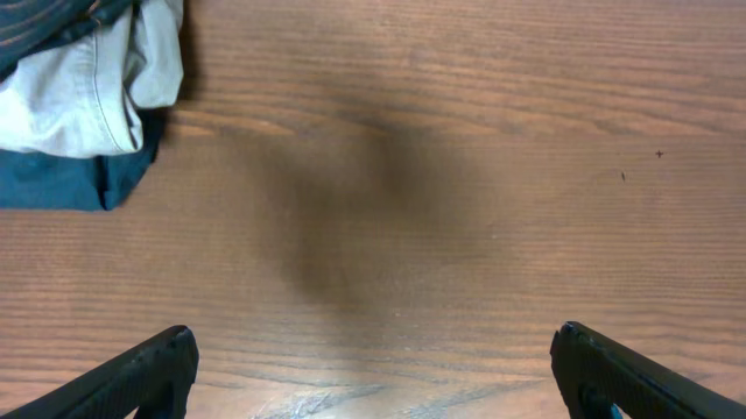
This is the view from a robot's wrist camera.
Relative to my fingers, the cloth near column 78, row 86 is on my left.
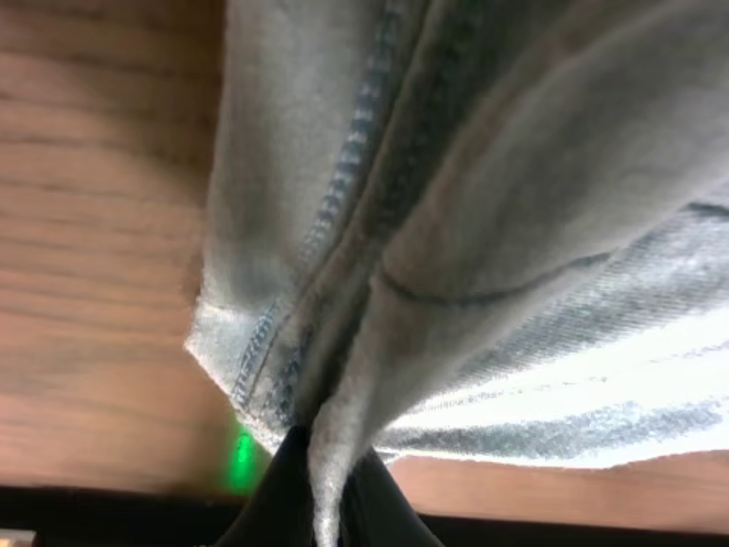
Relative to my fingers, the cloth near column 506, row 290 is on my right.
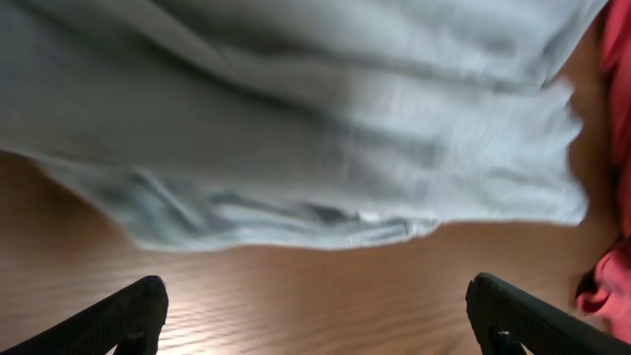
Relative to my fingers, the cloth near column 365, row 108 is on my right.
